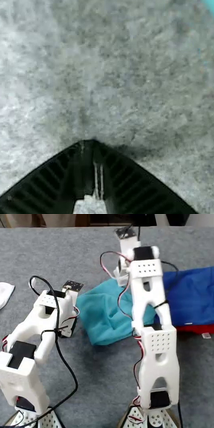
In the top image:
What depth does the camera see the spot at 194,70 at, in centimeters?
around 12.2 centimeters
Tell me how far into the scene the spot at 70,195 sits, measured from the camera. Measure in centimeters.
around 11.3 centimeters
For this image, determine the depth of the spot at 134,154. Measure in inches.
around 5.6 inches
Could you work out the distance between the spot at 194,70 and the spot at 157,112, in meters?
around 0.021 meters
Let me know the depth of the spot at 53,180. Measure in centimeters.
around 11.0 centimeters
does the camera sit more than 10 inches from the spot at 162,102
no
